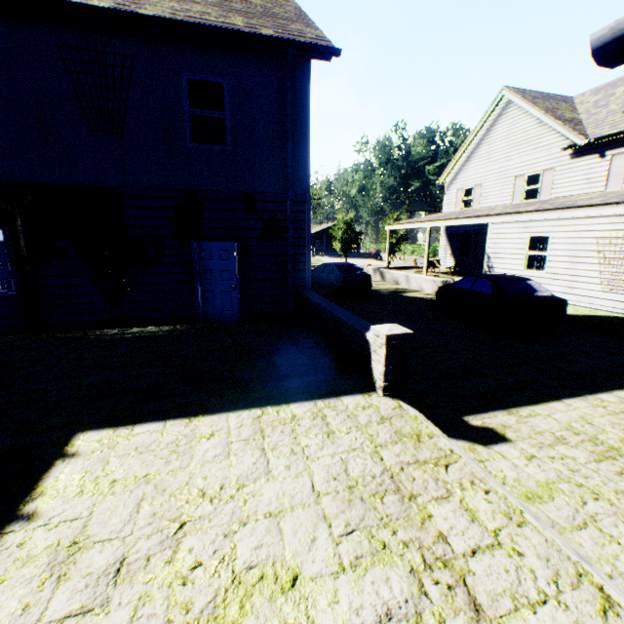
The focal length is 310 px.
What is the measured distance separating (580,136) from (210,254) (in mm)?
18240

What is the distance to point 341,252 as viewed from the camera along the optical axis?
3828cm

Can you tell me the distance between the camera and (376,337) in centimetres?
465

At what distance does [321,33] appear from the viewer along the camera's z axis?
8.57 metres

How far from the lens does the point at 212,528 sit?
2480 millimetres

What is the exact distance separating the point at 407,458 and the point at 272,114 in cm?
836

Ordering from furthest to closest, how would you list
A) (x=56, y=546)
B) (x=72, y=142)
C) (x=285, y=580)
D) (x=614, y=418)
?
(x=72, y=142) → (x=614, y=418) → (x=56, y=546) → (x=285, y=580)

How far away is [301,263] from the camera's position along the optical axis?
9039 millimetres

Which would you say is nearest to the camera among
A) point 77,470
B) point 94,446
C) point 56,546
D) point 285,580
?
point 285,580

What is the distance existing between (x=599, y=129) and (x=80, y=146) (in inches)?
830

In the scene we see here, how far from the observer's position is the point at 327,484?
116 inches

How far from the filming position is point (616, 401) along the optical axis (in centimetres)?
536

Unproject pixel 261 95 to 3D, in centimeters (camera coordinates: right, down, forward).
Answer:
(-126, -545, 784)

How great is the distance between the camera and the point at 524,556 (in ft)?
7.45

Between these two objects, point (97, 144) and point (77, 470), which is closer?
point (77, 470)

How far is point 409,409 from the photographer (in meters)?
4.30

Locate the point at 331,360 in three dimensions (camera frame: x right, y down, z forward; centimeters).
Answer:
(38, 93, 601)

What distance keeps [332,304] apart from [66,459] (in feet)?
16.8

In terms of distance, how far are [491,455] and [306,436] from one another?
235 cm

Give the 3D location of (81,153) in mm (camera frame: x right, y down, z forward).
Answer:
(-5263, -3616, 7121)

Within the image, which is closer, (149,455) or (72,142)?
(149,455)

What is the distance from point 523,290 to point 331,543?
9.64m

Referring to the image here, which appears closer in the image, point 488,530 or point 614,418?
point 488,530
